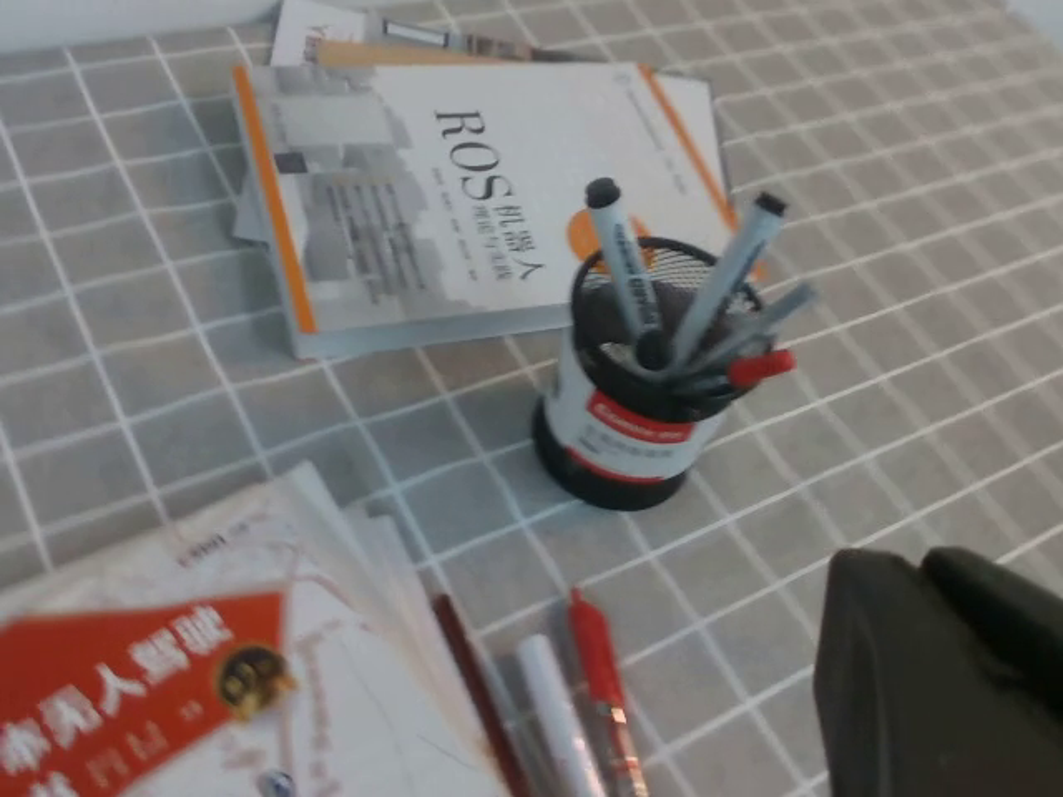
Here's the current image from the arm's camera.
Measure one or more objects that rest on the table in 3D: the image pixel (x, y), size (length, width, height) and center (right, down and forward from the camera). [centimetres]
- white marker: [761, 223], [5.4, 1.5, 13.3], [7.4, -2.7, 46.3] cm

